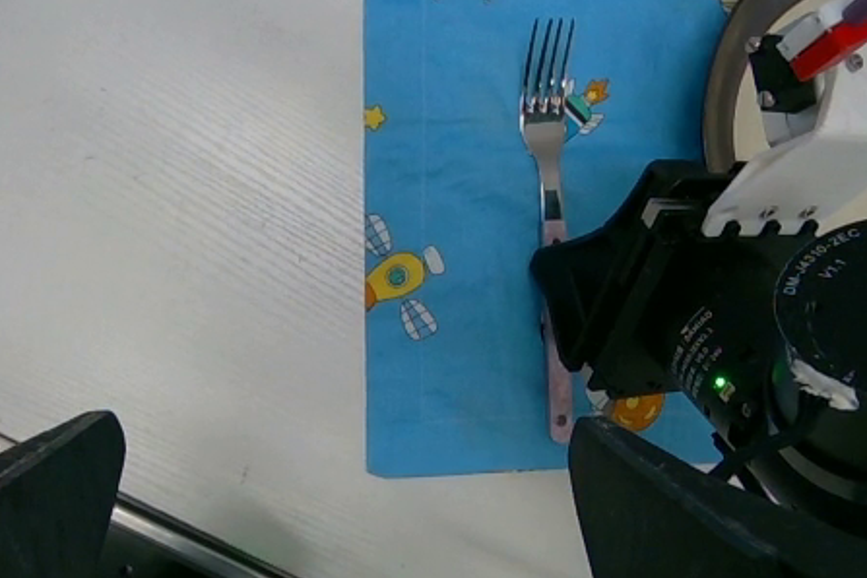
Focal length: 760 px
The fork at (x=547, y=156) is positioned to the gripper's right.
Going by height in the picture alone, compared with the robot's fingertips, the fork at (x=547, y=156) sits higher.
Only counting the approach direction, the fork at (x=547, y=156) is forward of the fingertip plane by 24.2 cm.
